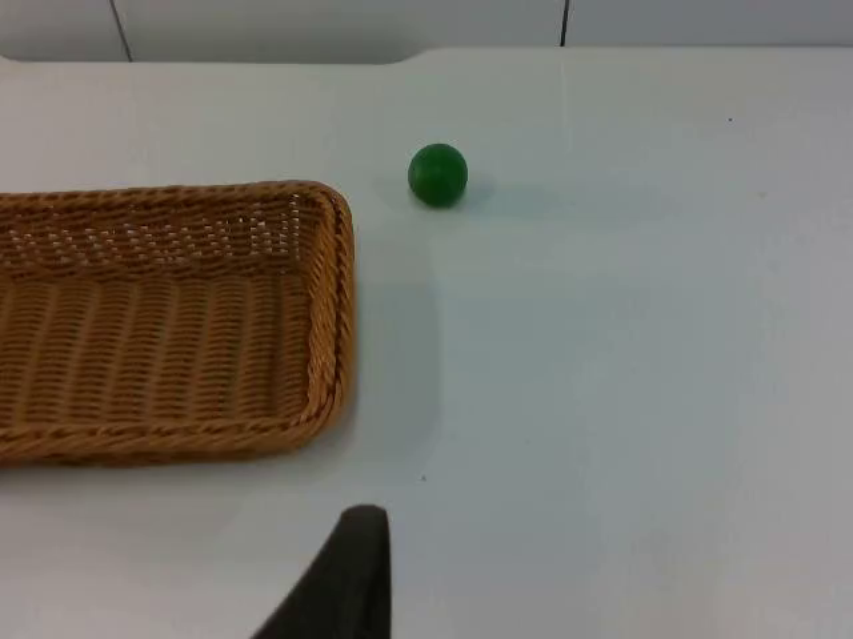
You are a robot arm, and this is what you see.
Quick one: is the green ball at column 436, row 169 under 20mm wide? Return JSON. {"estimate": false}
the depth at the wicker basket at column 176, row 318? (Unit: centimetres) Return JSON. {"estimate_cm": 51}
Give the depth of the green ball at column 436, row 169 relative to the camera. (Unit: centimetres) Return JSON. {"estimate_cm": 57}
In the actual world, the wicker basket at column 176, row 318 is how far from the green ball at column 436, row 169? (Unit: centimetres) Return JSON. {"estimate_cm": 20}
